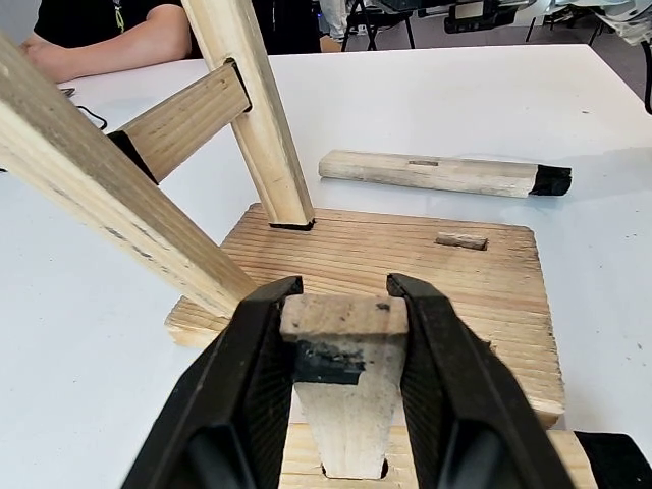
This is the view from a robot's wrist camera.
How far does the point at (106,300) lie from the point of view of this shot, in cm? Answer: Maybe 23.3cm.
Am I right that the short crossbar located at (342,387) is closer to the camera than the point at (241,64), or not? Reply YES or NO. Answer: YES
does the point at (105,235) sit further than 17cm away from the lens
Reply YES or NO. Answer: NO
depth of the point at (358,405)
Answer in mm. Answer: The depth is 87mm.
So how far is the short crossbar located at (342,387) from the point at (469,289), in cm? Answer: I'd say 13.1cm.
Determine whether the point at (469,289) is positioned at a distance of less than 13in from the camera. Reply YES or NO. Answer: YES
